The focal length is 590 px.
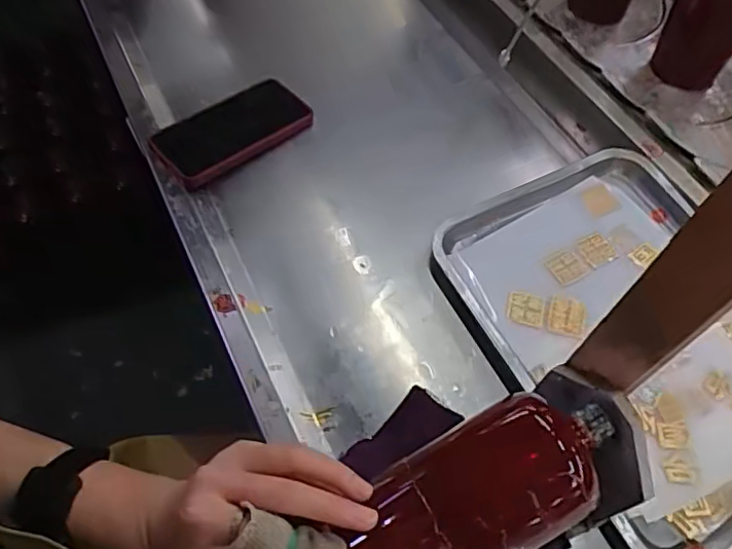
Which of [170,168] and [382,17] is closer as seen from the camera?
[170,168]

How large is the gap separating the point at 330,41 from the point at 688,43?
56.8cm

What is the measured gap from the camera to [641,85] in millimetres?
692

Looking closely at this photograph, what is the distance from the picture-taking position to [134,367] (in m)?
1.22

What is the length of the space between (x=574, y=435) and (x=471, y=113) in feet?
1.62

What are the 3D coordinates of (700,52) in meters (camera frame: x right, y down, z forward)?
(0.397, -0.263, 0.695)

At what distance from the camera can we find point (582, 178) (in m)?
0.61

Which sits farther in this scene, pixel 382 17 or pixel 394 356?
pixel 382 17

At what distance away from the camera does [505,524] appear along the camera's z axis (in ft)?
1.07

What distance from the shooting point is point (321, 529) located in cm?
33.9

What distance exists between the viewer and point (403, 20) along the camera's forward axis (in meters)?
0.88

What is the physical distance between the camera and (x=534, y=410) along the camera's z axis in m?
0.37

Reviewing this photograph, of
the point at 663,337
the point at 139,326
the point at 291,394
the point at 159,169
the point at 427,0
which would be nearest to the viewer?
the point at 663,337

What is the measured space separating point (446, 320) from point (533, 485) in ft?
0.72

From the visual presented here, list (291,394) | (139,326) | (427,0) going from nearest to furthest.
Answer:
(291,394)
(427,0)
(139,326)

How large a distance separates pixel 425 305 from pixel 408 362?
0.196 feet

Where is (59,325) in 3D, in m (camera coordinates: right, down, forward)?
(-0.647, 0.107, 1.234)

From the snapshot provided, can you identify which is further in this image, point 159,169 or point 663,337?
point 159,169

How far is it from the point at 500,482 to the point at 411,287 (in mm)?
239

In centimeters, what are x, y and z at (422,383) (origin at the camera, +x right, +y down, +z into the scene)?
(4.7, 9.3, 49.6)

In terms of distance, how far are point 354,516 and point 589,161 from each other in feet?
1.45

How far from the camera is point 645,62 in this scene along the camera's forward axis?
2.340 ft

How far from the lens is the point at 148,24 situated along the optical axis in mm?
903
